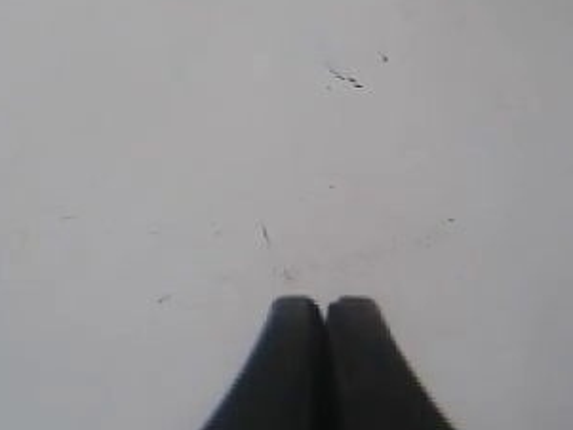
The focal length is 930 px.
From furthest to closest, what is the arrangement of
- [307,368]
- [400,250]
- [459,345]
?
1. [400,250]
2. [459,345]
3. [307,368]

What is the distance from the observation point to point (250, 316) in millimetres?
265

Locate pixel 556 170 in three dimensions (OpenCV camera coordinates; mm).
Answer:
(84, -14, 288)

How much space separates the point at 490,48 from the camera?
1.070 feet

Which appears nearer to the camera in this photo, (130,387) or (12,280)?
(130,387)

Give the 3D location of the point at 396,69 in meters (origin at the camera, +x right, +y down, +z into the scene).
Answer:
(0.039, -0.051, 0.323)

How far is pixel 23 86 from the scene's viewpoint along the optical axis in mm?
334

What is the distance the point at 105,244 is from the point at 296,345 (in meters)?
0.19

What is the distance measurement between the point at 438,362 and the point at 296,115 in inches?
4.02

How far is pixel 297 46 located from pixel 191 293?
109mm

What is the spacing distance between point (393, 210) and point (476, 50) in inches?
3.09

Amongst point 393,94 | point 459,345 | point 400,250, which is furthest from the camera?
point 393,94

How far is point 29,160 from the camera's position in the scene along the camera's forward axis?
311mm

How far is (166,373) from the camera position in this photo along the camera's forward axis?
0.843ft

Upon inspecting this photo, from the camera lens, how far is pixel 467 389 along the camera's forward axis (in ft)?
0.81

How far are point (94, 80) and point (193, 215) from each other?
7.6 cm

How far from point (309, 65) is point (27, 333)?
0.431ft

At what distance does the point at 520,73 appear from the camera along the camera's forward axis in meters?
0.32

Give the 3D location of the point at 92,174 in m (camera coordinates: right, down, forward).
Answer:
(-0.063, -0.013, 0.304)

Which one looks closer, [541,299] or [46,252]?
[541,299]

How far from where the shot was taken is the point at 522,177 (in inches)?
11.34

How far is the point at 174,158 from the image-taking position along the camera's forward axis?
30.5 cm

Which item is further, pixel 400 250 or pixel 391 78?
pixel 391 78
